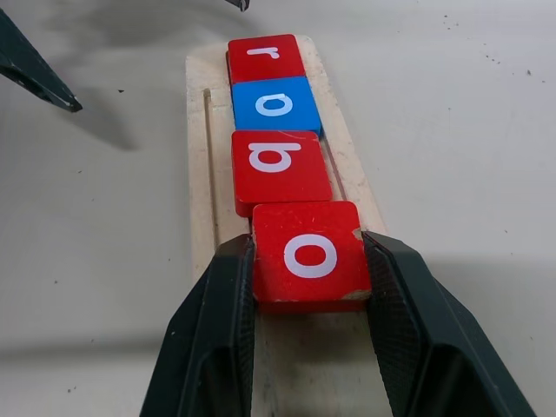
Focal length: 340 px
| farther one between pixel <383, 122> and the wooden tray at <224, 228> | Pixel <383, 122> |
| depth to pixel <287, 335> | 9 centimetres |
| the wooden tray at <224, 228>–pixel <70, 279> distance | 5 centimetres |
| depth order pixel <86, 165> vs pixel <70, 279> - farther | Pixel <86, 165> |
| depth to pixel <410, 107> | 14 centimetres |
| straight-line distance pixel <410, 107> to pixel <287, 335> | 11 centimetres |
